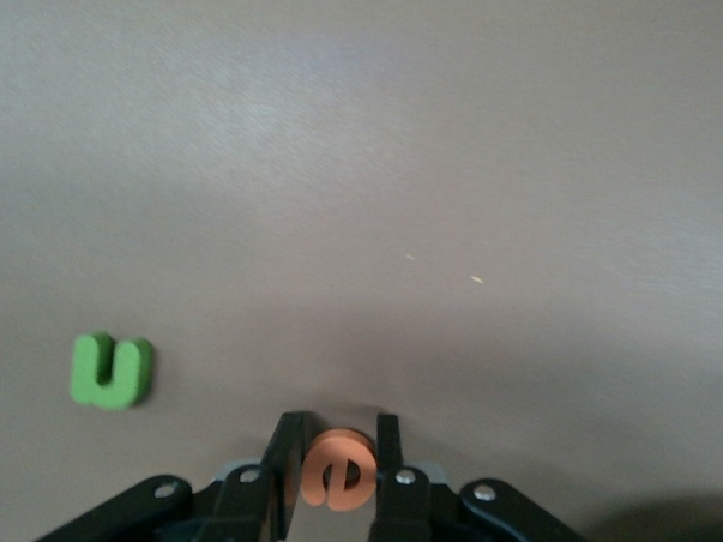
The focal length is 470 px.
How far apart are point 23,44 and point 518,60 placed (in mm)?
168

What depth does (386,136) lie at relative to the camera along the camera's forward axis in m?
0.155

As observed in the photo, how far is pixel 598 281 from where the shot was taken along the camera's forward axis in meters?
0.153

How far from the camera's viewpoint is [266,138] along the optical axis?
15.7 cm

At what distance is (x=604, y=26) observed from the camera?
14.8cm

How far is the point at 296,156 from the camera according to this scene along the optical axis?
157 mm

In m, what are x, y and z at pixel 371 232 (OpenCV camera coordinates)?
(0.003, -0.013, 0.157)

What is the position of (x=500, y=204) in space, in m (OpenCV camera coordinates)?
(0.046, -0.022, 0.154)

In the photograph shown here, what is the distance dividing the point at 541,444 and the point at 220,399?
11.3cm

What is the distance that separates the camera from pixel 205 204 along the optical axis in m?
0.160

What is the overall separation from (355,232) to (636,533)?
14.3 cm

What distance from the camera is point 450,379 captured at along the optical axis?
15.9cm

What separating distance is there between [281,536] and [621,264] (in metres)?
0.135

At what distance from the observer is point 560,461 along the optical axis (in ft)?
0.518

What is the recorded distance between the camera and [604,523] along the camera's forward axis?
158 mm

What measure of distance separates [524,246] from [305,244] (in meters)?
0.074

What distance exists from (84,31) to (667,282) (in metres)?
0.214

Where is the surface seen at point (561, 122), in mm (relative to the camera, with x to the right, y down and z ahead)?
(66, -49, 151)
